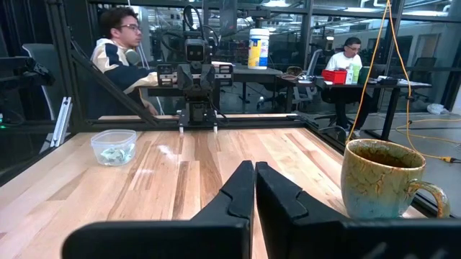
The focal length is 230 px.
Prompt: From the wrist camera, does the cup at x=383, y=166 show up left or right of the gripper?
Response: Right.

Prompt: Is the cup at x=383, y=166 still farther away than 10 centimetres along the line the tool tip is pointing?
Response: Yep.

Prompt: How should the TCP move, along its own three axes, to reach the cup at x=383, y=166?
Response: 18.0 centimetres right, 9.1 centimetres down, 16.7 centimetres forward.

